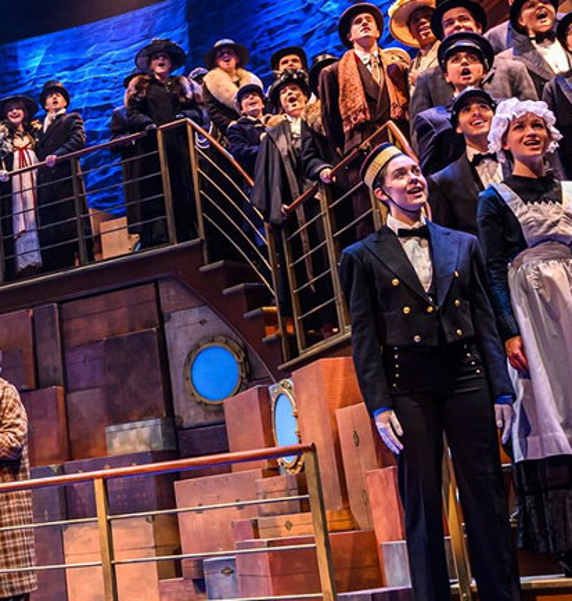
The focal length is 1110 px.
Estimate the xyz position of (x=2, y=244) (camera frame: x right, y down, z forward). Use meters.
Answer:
(-2.18, -0.43, 8.37)

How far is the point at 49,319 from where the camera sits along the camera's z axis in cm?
817

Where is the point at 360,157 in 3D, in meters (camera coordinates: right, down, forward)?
(0.38, -0.73, 5.67)

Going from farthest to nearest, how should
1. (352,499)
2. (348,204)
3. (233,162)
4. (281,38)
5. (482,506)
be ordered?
(281,38), (233,162), (348,204), (352,499), (482,506)

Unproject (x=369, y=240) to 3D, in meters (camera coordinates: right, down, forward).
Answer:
(0.27, -0.20, 3.65)

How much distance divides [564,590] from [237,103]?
4.67m

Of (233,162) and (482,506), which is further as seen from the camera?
(233,162)

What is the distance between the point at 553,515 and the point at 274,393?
267 centimetres

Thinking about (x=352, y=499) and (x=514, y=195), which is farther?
(x=352, y=499)

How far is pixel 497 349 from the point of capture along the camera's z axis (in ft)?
11.5

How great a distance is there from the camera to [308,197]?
19.4 feet

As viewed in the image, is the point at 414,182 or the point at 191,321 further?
the point at 191,321

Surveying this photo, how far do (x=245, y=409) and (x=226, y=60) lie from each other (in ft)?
9.20

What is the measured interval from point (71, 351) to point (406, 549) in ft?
15.8

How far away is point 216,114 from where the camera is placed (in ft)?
26.0

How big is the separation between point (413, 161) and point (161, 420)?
14.6 ft

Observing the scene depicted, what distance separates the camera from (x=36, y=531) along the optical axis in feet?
24.1

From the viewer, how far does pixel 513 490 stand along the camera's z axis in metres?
4.13

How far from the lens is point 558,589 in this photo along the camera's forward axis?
3.59 m

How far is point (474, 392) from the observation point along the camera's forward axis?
3464 millimetres

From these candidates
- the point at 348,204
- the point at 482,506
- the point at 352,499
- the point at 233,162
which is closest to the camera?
the point at 482,506

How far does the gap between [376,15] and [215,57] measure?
238 centimetres

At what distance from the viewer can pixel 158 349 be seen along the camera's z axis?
7801 millimetres
